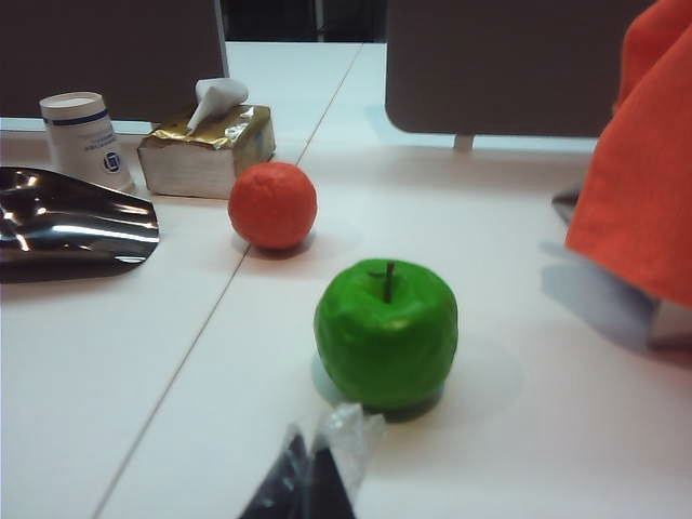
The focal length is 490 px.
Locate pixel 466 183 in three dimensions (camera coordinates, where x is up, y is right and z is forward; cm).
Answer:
(8.6, 12.3, 54.2)

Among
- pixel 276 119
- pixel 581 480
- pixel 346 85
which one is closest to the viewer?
pixel 581 480

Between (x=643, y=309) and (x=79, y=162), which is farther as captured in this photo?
(x=79, y=162)

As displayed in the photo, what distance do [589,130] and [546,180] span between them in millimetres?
103

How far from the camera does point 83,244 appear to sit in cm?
39.1

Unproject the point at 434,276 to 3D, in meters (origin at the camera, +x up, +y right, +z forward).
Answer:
(-0.009, 0.044, 0.272)

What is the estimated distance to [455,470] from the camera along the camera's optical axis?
248mm

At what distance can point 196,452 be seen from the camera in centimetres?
25.6

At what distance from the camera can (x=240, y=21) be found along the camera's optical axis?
303.1cm

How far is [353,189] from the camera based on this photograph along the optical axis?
20.79 inches

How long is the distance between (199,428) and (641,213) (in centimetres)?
28.1

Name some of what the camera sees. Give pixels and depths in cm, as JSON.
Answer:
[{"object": "paper cup", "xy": [87, 138], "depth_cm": 46.2}, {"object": "orange ball", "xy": [273, 204], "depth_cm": 38.1}, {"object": "tissue box", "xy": [204, 152], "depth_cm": 48.2}]

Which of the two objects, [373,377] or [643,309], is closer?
[373,377]

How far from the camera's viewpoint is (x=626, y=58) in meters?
0.301

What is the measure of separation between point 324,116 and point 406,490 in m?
0.611

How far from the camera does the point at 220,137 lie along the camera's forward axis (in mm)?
488

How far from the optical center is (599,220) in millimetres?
315

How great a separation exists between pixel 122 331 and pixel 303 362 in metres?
0.129
